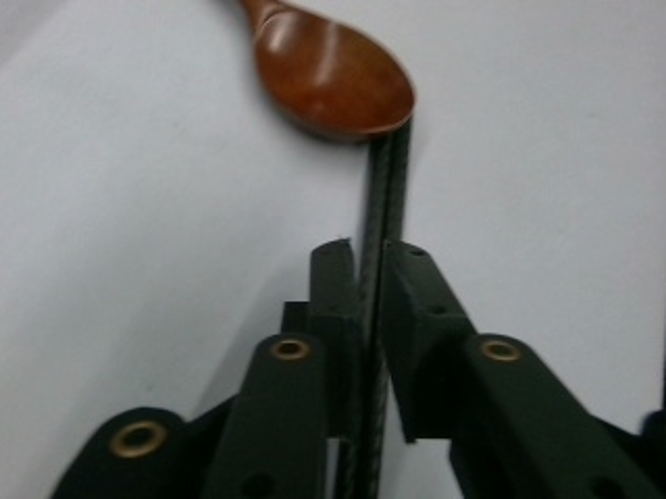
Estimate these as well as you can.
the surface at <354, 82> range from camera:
15.1 cm
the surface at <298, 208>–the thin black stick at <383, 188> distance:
2.8 cm
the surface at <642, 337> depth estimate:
13.5 cm
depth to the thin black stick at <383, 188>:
14.3 cm
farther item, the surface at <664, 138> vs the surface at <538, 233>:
The surface at <664, 138>
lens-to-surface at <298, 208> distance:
14.2 cm
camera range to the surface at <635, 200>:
15.6 cm
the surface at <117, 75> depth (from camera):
15.7 cm
